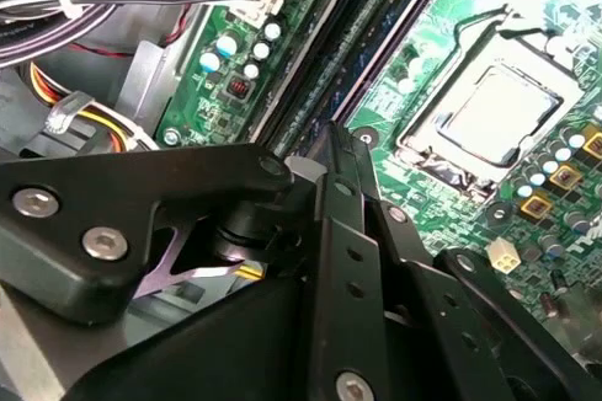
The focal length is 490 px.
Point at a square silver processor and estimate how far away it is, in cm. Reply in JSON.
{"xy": [502, 92], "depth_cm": 19.2}
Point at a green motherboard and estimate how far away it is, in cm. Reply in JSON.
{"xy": [527, 122], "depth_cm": 19.8}
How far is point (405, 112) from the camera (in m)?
0.205
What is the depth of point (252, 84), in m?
0.194
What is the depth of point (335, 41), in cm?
18.2
